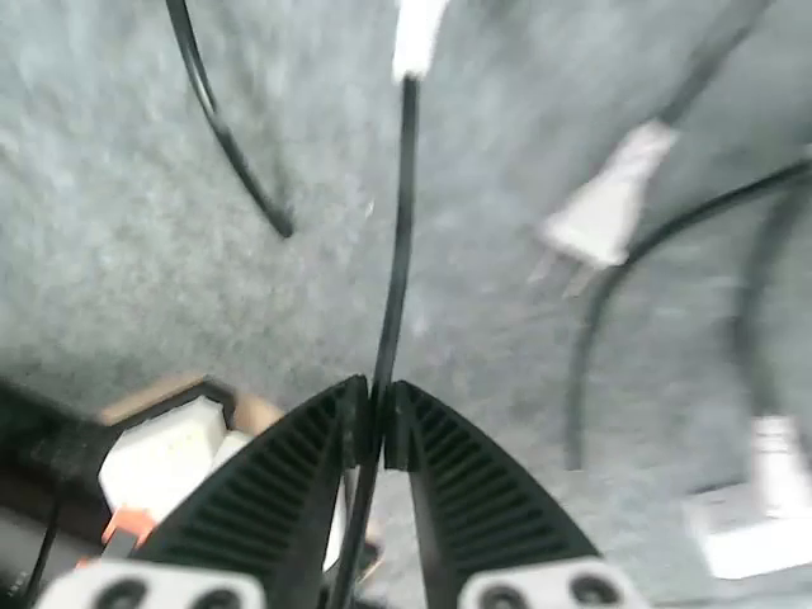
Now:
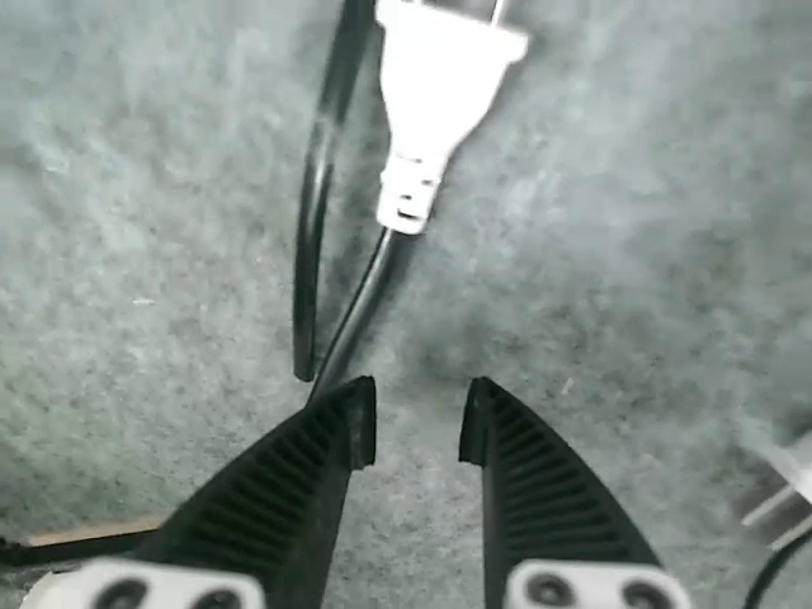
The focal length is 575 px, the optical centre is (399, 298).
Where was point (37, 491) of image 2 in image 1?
[88, 376]
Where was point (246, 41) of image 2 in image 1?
[78, 27]
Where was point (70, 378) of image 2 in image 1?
[75, 288]
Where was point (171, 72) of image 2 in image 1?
[46, 63]
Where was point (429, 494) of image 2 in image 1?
[333, 319]
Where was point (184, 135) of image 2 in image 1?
[69, 100]
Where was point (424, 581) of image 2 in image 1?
hidden
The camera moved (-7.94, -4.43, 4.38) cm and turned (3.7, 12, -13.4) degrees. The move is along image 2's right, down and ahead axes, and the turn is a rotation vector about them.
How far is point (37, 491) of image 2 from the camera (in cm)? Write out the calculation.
In image 1: (88, 376)
Lens distortion: small
Corrected for the turn = (88, 376) rotated by (-3.7, -12, 13.4) degrees = (-110, 327)
Disparity in y = 327 - 491 = -164 px
Pixels from centre = 327 - 298 = 29 px
Depth = (focal length * move down - pixels from centre * move ahead) / disparity = (575 * (-4.43) - 29 * 4.38) / (-164) = (-2547.25 - 127.02) / (-164) = -2674.27 / (-164) = 16.3 cm
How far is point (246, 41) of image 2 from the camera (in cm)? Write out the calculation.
In image 1: (78, 27)
Lens distortion: small
Corrected for the turn = (78, 27) rotated by (-3.7, -12, 13.4) degrees = (-6, -51)
Disparity in x = -6 - 246 = -252 px
Pixels from centre = -6 - 399 = -405 px
Depth = (focal length * move right - pixels from centre * move ahead) / disparity = (575 * (-7.94) - (-405) * 4.38) / (-252) = (-4565.5 - (-1773.9)) / (-252) = -2791.6 / (-252) = 11.1 cm
